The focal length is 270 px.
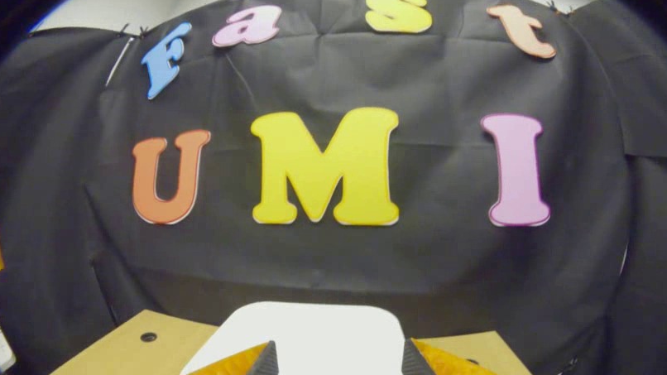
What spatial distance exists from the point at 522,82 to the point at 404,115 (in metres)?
0.344

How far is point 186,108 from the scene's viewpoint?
0.679 m

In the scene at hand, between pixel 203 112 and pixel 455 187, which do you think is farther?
pixel 203 112

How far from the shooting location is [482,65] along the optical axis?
0.550 m

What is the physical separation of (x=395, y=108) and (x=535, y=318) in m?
0.706

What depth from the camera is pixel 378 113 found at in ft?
1.930

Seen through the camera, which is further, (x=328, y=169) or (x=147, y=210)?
(x=147, y=210)

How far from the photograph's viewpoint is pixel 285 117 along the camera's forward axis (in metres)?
0.625

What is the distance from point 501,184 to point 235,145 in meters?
0.624

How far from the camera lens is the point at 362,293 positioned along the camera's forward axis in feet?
1.831

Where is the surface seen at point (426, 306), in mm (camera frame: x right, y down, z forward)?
(218, 298, 539)

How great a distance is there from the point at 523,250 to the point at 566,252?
152 mm

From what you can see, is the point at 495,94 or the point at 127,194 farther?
the point at 127,194

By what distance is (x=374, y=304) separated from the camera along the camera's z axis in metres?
0.554

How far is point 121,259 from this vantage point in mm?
681

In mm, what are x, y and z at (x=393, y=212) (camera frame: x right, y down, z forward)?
(127, 56, 563)

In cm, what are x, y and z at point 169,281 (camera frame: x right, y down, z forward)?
(-48.9, 28.0, 64.6)

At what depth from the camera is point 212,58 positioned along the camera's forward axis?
0.699 m

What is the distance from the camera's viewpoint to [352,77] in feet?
2.025

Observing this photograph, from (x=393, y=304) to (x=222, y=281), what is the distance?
1.425ft

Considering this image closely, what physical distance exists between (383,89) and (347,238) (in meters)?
0.401
